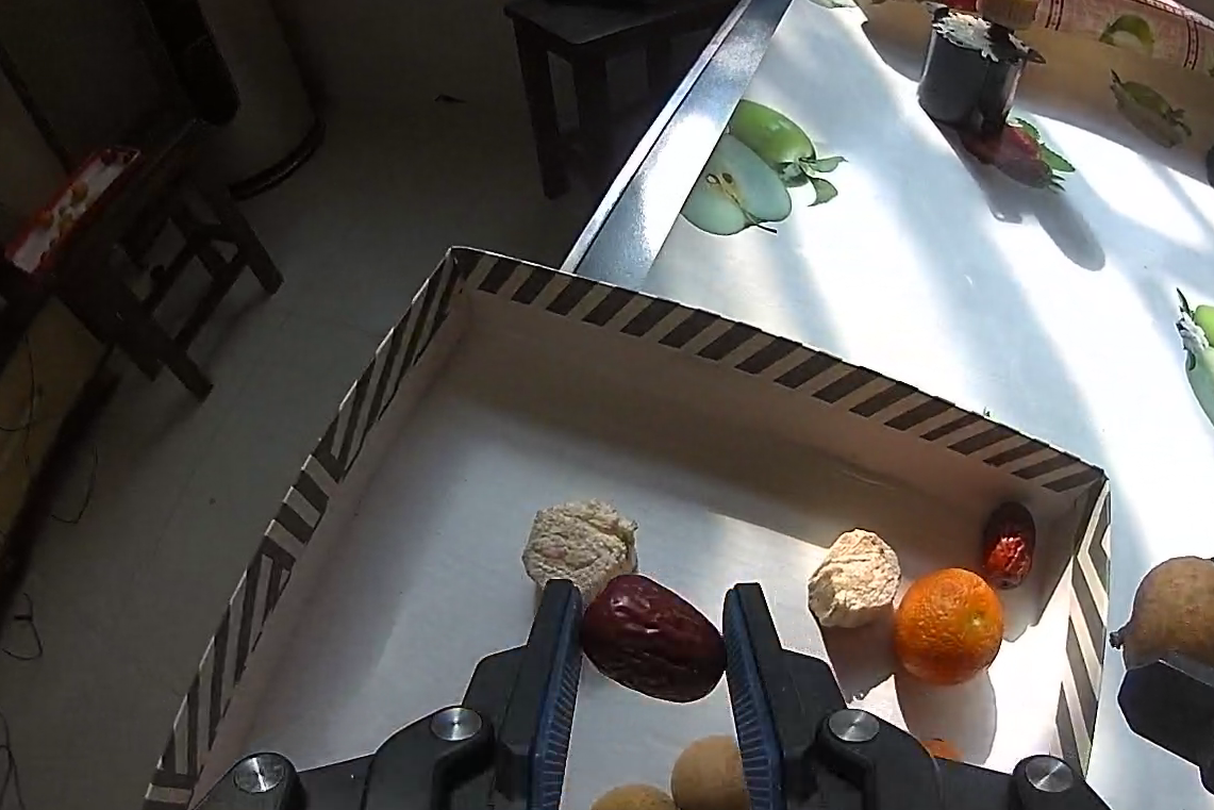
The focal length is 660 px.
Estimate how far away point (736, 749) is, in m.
0.150
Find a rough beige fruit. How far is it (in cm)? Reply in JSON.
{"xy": [1186, 610], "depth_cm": 8.8}
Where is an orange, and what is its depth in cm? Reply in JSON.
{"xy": [950, 625], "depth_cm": 15.8}
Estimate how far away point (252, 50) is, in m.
1.191
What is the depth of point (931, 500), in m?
0.201
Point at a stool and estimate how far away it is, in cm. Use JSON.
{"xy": [583, 34], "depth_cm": 88.1}
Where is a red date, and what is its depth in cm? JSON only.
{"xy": [648, 639], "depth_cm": 11.1}
